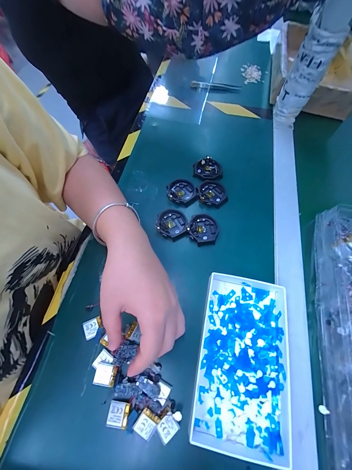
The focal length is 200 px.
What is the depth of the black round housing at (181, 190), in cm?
35.5
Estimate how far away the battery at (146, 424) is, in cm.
21.1
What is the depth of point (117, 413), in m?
0.212
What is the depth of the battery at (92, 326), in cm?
25.6
